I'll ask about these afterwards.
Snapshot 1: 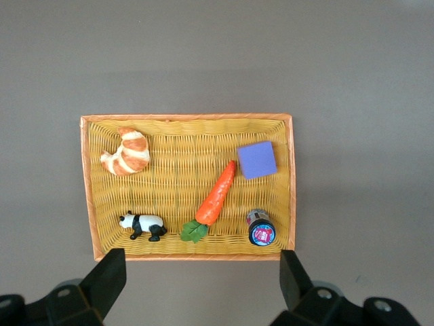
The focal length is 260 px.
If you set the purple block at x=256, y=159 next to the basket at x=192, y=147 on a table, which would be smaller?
the purple block
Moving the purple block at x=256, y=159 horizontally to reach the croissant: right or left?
left
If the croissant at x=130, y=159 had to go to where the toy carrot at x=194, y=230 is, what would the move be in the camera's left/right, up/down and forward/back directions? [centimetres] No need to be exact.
right by 12 cm / down by 14 cm / forward by 3 cm
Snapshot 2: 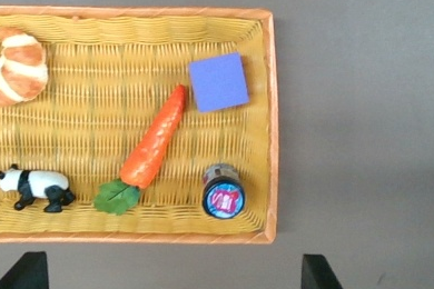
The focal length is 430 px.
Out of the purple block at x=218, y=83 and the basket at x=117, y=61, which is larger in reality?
the basket
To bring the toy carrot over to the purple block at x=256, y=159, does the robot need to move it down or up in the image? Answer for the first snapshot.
up
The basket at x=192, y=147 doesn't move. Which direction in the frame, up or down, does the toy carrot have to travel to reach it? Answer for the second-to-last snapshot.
up
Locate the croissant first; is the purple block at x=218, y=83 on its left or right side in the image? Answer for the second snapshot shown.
right
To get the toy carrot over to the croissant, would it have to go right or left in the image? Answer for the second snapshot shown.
left
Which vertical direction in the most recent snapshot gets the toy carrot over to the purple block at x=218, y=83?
up
